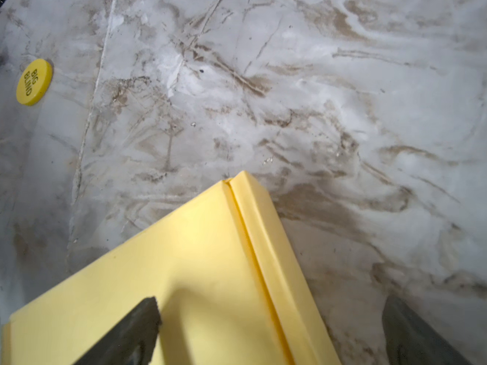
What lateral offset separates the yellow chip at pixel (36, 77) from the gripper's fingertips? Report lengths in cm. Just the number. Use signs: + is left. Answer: 24.2
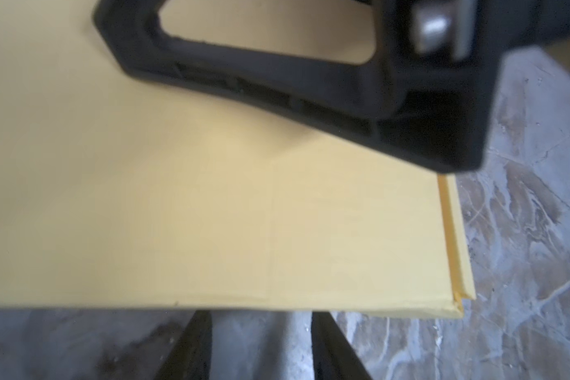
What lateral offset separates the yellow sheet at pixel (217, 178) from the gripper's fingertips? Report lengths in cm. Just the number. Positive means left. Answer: 1.1
